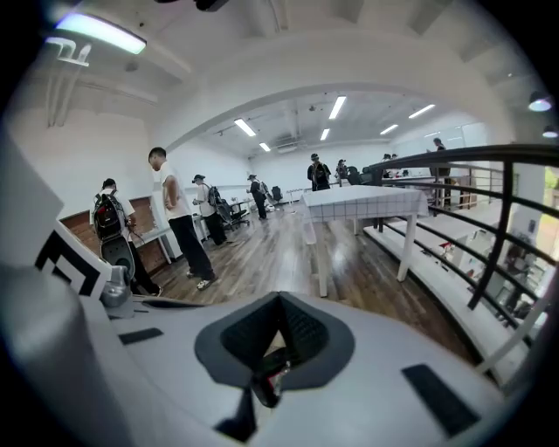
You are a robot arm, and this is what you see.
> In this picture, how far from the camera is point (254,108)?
150.0 centimeters.
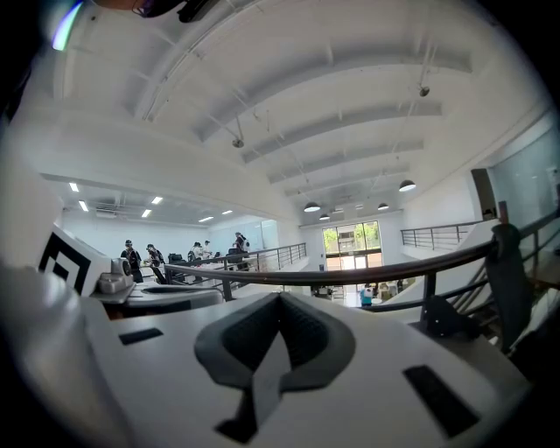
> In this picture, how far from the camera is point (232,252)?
380.3 centimeters.
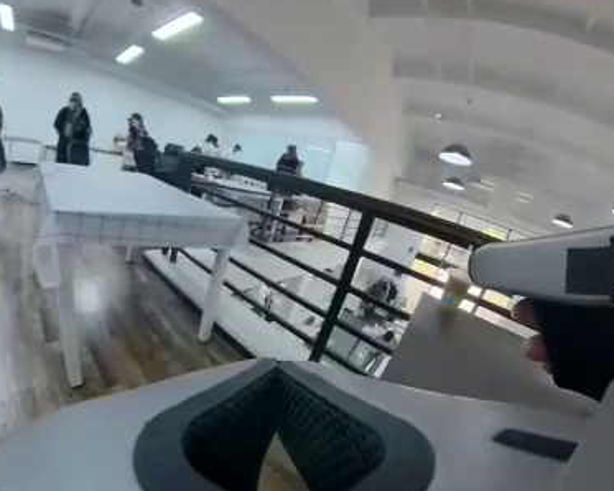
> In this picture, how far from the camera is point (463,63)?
324.2 centimeters.
